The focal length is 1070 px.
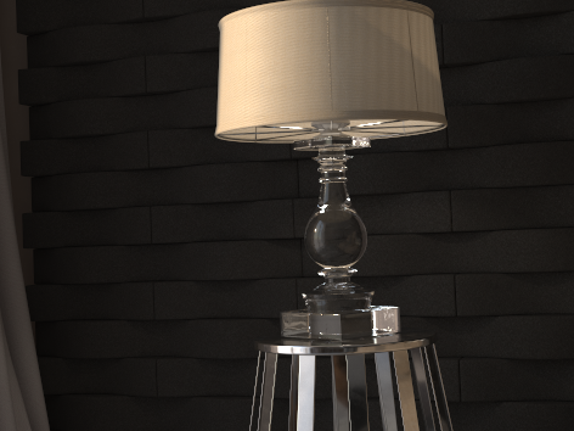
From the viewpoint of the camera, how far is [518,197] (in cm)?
251

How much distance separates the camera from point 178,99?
2.81 metres

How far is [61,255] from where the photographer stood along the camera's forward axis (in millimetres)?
2928

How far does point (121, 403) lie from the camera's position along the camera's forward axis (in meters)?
2.86

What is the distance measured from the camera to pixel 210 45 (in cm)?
275

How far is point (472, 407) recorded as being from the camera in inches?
101

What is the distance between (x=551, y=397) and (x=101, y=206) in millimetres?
1254

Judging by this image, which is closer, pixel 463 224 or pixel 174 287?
pixel 463 224

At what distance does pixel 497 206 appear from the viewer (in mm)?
2512

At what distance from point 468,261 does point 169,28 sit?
1000 millimetres

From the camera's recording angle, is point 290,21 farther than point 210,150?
No

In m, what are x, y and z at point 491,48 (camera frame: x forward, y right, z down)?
(2.52, 0.49, -0.40)

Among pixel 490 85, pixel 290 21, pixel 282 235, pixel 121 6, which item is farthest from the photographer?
pixel 121 6

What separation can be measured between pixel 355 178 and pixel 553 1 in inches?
24.6

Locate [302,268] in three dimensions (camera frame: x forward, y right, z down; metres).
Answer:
(2.72, 0.04, 0.13)

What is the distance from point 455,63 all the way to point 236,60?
723 mm

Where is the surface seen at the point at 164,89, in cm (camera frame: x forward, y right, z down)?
(281, -32, -33)

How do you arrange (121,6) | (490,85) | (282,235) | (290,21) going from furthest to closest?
(121,6) → (282,235) → (490,85) → (290,21)

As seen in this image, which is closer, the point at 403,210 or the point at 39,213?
the point at 403,210

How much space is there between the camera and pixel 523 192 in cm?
250

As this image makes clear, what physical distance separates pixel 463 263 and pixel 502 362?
247mm

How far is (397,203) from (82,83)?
0.95m

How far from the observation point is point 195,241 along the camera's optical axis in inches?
110
